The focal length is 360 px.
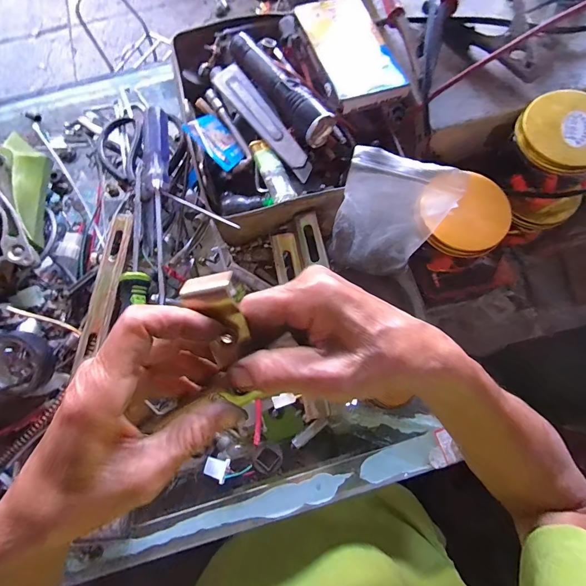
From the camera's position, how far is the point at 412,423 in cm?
34.8

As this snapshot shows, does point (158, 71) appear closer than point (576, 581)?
No

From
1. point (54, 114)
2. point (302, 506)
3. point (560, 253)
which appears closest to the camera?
point (302, 506)

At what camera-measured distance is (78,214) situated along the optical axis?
41.2 cm

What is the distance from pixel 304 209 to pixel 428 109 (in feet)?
0.498

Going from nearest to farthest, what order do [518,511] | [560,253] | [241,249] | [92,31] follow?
[518,511], [241,249], [560,253], [92,31]

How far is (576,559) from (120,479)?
0.271 meters

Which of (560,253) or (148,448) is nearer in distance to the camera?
(148,448)

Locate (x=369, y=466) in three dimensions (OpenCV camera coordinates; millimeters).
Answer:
(71, 162, 341)

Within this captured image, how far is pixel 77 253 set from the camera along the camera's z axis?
1.293ft

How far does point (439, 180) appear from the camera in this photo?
0.309 meters

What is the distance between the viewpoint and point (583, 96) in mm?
328

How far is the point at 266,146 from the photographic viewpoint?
0.370 metres

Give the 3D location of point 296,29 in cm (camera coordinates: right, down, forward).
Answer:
(0.3, -28.2, 38.9)

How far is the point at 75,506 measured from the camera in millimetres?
169

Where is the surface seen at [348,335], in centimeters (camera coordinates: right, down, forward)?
(2.8, 2.2, 18.6)

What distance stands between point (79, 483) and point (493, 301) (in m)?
0.491

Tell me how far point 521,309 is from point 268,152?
38.6 cm

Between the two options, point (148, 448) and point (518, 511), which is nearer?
point (148, 448)

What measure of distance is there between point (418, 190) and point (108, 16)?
2200mm

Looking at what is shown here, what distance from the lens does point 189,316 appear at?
18.8 centimetres

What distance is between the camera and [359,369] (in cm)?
18.4

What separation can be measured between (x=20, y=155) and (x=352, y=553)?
0.509 m
